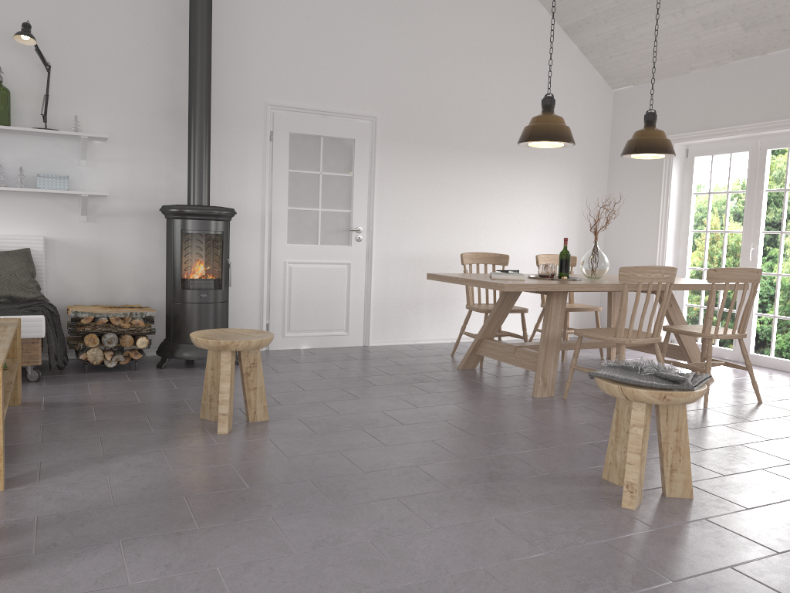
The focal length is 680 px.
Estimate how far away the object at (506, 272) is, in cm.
485.6
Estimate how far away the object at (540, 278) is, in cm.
502.9
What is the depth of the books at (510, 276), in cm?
485.8
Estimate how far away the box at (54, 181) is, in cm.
491.2
